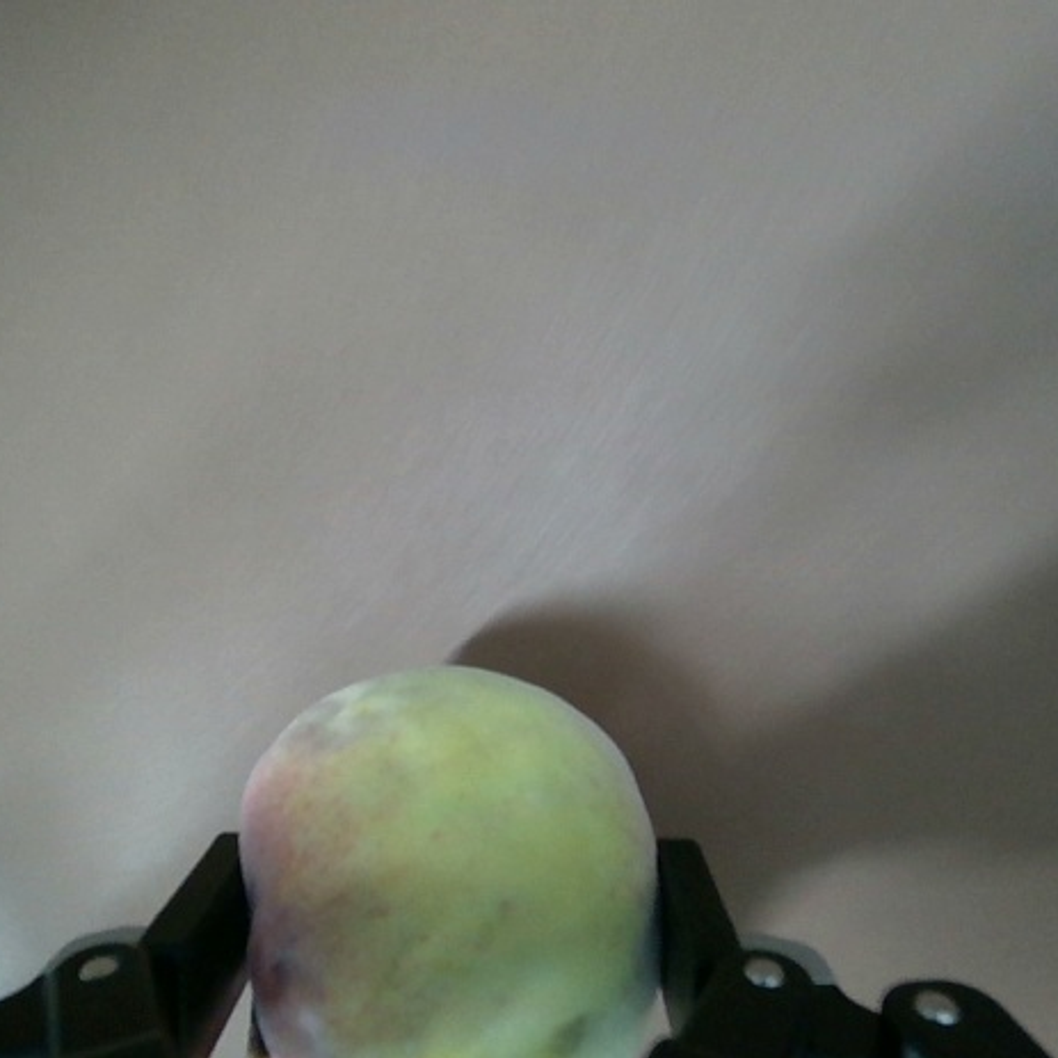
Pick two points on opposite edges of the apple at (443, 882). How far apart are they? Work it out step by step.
True size: about 6.3 cm
Opposite edges: (247, 882), (654, 882)
Size in pixels = 654 - 247 = 407 px
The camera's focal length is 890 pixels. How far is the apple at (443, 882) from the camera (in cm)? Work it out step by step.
Depth = focal length * true size / size in pixels = 890 * 6.3 / 407 = 13.8 cm
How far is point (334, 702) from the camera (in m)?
0.147
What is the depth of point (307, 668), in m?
0.209
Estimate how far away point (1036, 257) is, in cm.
13.9
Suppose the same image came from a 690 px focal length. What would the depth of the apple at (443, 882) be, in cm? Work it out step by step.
Depth = focal length * true size / size in pixels = 690 * 6.3 / 407 = 10.7 cm
